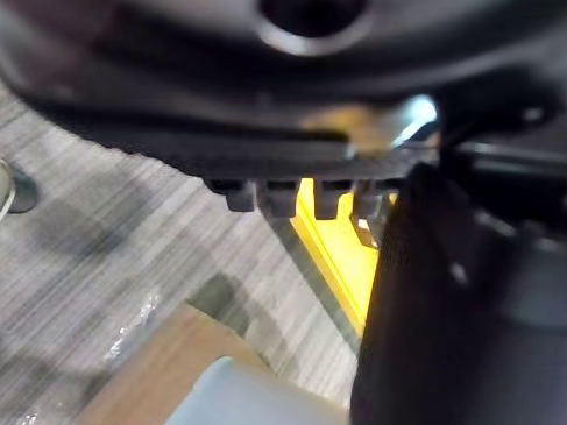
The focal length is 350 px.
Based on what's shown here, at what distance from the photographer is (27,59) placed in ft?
0.157

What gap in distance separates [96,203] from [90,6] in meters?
0.705

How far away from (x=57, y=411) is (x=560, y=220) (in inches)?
34.29

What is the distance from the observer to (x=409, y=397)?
0.053 m

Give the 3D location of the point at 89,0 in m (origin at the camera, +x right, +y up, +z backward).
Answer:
(-0.022, 0.024, -0.044)

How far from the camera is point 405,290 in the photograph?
0.054 m

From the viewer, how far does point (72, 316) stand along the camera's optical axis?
2.199 ft

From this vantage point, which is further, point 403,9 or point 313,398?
point 313,398

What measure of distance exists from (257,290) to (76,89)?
0.984 m

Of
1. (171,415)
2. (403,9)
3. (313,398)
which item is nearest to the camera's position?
(403,9)

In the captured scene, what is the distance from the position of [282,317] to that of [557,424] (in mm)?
1114

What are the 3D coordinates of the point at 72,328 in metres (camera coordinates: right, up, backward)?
(-0.393, -0.220, -0.673)

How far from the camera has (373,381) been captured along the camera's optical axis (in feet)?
0.207

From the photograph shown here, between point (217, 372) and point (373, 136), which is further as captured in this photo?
point (217, 372)

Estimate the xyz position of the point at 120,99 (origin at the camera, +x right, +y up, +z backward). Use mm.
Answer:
(-23, 16, -52)

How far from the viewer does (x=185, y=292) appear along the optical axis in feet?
2.725

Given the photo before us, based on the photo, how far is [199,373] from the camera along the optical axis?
0.592m

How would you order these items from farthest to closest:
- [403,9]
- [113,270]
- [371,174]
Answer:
[113,270]
[371,174]
[403,9]

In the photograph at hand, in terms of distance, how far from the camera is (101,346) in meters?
0.715

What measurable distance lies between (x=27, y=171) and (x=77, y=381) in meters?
0.404

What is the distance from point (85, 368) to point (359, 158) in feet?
2.672

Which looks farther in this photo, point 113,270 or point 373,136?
point 113,270

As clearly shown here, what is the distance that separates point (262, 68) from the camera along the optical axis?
0.048 metres
